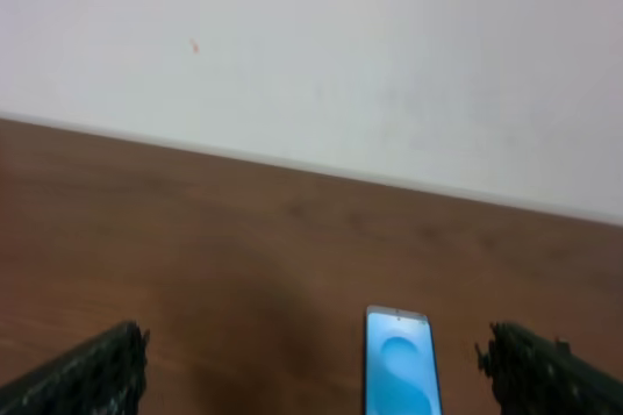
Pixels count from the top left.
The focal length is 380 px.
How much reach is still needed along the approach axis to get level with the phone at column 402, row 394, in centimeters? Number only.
18.0
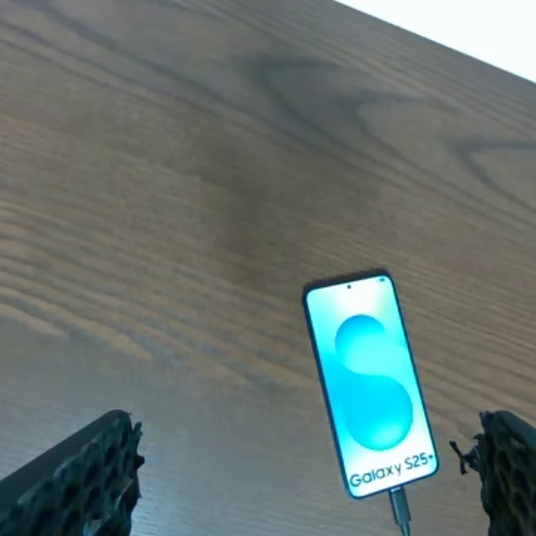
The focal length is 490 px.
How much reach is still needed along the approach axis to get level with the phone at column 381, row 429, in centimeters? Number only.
20.0
